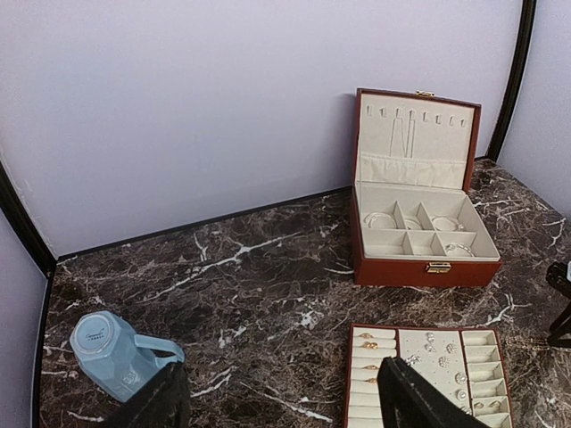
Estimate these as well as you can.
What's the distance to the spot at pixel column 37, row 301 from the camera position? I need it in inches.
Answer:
I'd estimate 16.8 in.
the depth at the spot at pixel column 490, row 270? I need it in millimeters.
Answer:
It's about 386 mm away.
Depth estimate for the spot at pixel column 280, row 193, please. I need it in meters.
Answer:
0.610 m or so.
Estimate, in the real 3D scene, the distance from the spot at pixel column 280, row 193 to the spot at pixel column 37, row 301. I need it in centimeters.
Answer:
approx 52.3 cm
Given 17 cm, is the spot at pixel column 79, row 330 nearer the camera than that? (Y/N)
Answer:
N
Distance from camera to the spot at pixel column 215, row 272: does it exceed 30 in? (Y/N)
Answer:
N
